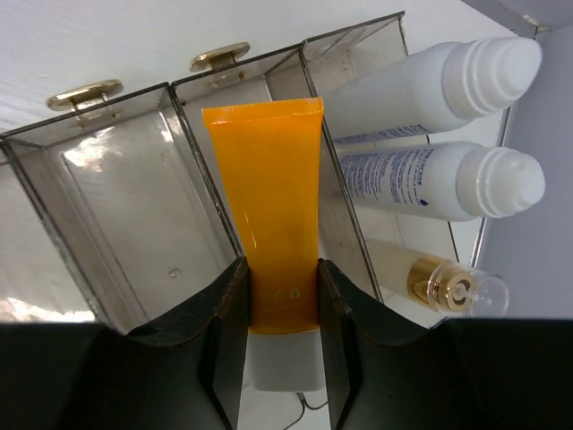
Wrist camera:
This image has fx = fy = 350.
Quick one: depth of the white cap at (x=286, y=362) in millimetres? Reply in plain English.
It's 136 millimetres away.
Compute the depth of point (x=94, y=148) in camera coordinates. (in millimetres) Reply in plain English.
221 millimetres.
Quick one: depth of point (x=358, y=241) in millimetres? Reply in plain English.
It's roughly 240 millimetres from the lens.
I'd like the distance from the camera to point (x=290, y=388). (in millimetres) Reply in plain English.
Approximately 139 millimetres.
depth from camera for point (x=193, y=327)
(in millimetres) Reply in plain English.
Somewhere near 74 millimetres.
Which is the more faraway one, point (x=161, y=34) or point (x=451, y=362)? Reply in plain English.
Point (x=161, y=34) is further.
